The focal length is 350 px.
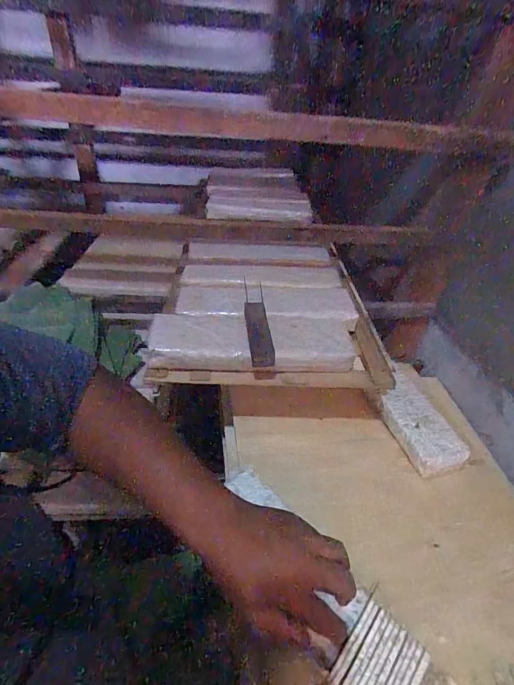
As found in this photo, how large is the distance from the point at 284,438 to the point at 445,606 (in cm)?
28.8

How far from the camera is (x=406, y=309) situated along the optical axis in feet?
2.441

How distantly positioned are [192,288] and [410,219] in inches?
16.34

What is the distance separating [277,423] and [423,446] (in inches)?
9.13

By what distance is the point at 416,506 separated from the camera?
498mm

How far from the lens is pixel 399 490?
1.702ft

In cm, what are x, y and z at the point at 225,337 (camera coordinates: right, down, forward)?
(-4.8, -0.7, 52.5)

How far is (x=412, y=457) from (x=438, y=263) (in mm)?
366

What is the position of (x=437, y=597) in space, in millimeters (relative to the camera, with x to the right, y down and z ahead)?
(210, 296, 407)

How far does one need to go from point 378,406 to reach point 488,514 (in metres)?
0.209

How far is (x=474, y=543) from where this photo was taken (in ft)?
1.495

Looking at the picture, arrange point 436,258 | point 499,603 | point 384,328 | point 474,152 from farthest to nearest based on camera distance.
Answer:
1. point 384,328
2. point 436,258
3. point 474,152
4. point 499,603

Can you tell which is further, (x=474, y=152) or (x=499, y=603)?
(x=474, y=152)

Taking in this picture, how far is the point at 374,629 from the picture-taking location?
34.7 centimetres

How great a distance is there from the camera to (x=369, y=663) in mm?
328

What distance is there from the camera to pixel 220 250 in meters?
0.743

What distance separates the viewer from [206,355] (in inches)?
19.26

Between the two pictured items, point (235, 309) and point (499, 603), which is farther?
point (235, 309)

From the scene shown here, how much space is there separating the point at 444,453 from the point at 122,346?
19.34 inches

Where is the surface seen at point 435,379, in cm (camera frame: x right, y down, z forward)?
(38.2, 8.0, 75.1)

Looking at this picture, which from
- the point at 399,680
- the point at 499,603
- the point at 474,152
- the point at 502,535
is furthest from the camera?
the point at 474,152

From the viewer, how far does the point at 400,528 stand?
18.60 inches

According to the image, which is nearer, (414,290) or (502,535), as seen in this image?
(502,535)
